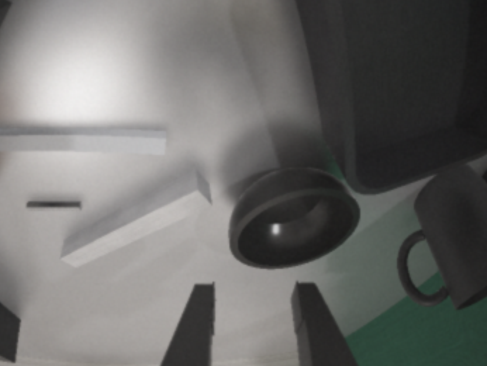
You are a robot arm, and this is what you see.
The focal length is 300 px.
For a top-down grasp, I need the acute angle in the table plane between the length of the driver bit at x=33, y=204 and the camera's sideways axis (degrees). 12
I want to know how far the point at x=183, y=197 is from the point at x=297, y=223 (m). 0.093
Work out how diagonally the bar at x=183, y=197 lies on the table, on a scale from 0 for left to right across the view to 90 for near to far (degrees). 25
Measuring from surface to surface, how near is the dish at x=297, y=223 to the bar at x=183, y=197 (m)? 0.013
